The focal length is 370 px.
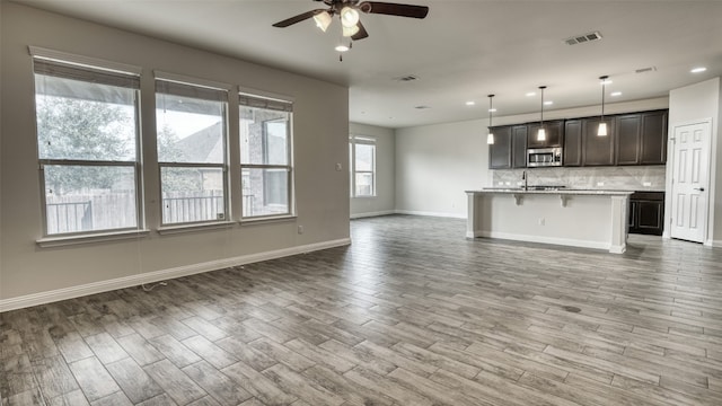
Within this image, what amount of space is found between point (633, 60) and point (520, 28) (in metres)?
2.25

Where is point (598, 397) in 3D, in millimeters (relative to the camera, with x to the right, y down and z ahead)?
(1268, 1039, 1987)

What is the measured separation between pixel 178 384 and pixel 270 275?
2.35 metres

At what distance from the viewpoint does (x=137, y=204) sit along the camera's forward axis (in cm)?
412

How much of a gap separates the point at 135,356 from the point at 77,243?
6.31 feet

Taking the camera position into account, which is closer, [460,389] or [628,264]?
[460,389]

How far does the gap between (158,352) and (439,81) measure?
5.36m

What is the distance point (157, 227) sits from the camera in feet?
13.9

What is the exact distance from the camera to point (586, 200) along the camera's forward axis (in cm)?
608

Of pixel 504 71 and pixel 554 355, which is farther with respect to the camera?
pixel 504 71

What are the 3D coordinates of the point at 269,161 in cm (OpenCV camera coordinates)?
(-134, -60, 541)

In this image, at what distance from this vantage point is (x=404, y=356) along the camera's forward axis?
8.06 ft

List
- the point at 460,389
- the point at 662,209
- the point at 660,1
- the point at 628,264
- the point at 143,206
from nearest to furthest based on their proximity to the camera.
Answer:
the point at 460,389 → the point at 660,1 → the point at 143,206 → the point at 628,264 → the point at 662,209

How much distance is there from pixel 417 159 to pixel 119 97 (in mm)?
8642

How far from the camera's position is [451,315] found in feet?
10.5

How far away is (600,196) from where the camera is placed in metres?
5.92

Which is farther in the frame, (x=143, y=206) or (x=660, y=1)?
(x=143, y=206)

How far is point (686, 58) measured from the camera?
193 inches

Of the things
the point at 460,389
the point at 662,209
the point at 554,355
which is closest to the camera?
the point at 460,389

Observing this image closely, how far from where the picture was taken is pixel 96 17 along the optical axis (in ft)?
11.9

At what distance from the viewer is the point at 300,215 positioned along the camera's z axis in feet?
19.1

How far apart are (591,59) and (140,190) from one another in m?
5.82

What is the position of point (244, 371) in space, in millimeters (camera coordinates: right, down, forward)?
(-720, 1040, 2295)
